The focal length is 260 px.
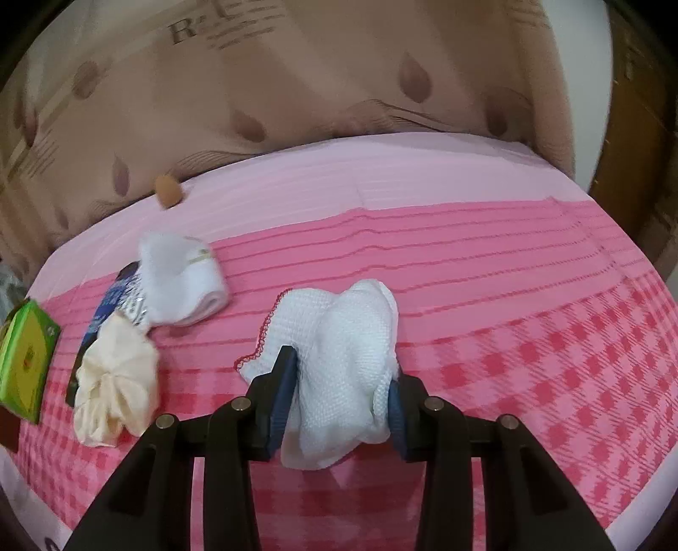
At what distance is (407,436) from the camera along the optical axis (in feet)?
0.223

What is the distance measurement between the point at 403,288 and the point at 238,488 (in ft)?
0.469

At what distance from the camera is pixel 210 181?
339 millimetres

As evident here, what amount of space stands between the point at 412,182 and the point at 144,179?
17.51 inches

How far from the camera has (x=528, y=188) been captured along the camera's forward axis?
235 millimetres

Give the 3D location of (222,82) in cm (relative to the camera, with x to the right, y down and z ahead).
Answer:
(-16.5, -28.8, 25.7)

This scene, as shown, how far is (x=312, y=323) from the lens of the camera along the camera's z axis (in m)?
0.116

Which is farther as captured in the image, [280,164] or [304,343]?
[280,164]

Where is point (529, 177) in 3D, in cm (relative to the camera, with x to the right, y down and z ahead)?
(24.9, -14.4, 25.3)

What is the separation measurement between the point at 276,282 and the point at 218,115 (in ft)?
1.016

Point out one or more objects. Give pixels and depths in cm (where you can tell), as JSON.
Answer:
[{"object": "pink cloth-covered table", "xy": [487, 276], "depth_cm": 16.2}, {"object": "cream scrunchie", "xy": [116, 394]}, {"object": "white mesh cloth", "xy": [339, 339]}, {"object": "folded white sock", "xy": [182, 284], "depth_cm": 16.5}]

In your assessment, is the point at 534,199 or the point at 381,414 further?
the point at 534,199

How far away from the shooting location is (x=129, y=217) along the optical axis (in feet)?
1.094

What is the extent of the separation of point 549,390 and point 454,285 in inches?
3.65

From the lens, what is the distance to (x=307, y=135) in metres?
0.346

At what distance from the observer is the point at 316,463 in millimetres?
94

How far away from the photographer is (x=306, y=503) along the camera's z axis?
88 mm

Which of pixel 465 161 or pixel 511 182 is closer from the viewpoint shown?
pixel 511 182
